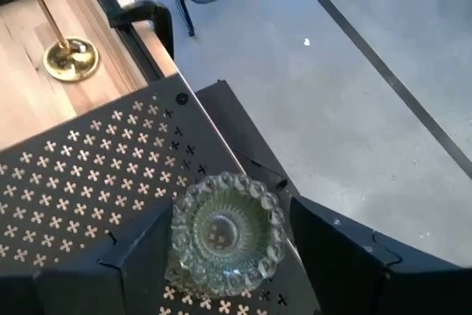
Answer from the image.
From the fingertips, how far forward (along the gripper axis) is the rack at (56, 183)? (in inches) 2.5
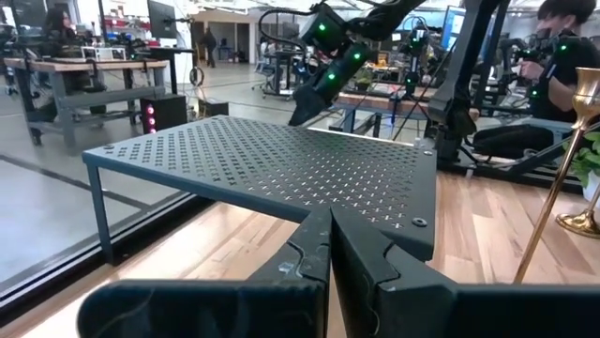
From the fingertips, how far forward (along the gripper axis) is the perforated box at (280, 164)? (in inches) 7.2
